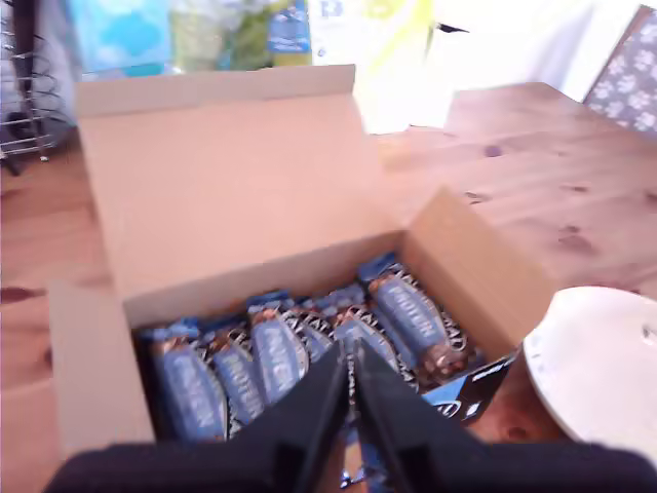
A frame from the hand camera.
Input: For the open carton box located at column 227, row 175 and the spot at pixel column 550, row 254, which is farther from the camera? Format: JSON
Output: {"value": "spot at pixel column 550, row 254"}
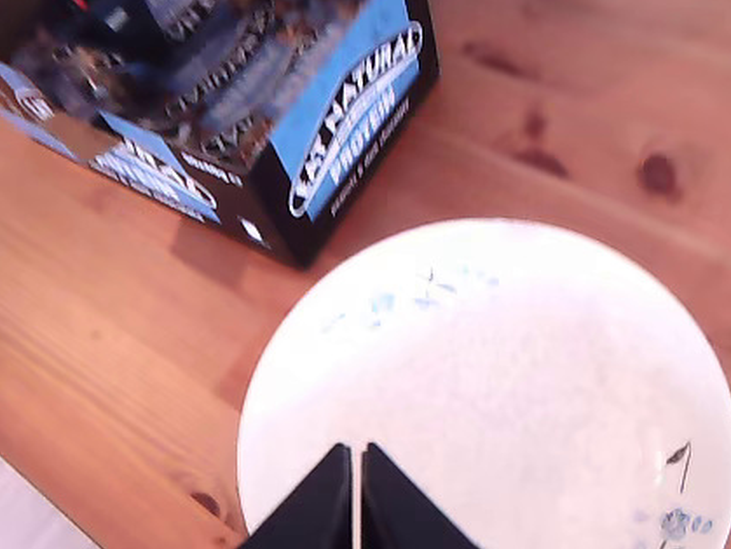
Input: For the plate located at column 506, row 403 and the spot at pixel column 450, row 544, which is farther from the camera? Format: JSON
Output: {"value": "plate located at column 506, row 403"}
